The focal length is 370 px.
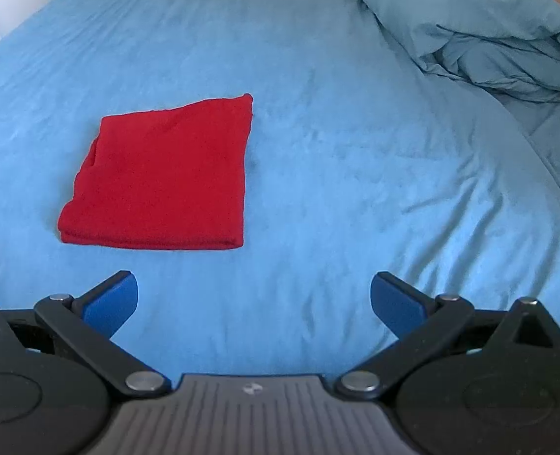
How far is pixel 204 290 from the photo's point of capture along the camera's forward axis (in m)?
0.383

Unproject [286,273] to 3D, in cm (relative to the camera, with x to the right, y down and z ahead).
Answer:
(0.8, 5.0, 39.4)

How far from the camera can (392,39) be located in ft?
2.395

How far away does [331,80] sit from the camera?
62.7 cm

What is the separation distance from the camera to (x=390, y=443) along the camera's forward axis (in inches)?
1.86

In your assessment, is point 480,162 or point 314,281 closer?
point 314,281

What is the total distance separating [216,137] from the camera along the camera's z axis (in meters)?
0.494

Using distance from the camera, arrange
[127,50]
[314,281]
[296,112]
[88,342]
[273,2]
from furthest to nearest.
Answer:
[273,2] > [127,50] > [296,112] > [314,281] > [88,342]

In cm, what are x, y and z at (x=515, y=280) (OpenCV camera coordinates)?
(28.7, 7.0, 37.7)

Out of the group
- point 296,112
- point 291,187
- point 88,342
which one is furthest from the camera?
point 296,112

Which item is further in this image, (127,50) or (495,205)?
(127,50)

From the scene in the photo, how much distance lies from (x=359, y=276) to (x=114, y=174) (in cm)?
33.0

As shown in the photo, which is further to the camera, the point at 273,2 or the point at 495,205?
the point at 273,2

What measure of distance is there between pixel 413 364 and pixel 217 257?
35.4cm

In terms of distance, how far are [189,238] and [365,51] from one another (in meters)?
0.558

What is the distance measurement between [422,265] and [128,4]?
114.3cm

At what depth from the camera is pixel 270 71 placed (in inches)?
25.78

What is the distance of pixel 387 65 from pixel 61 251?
656mm

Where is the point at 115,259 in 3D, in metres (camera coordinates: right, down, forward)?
(-0.194, 0.041, 0.403)

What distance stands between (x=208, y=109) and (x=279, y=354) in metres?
0.375

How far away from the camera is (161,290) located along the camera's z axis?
38.3 centimetres

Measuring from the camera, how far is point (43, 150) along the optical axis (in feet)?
1.700

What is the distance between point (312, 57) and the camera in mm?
684
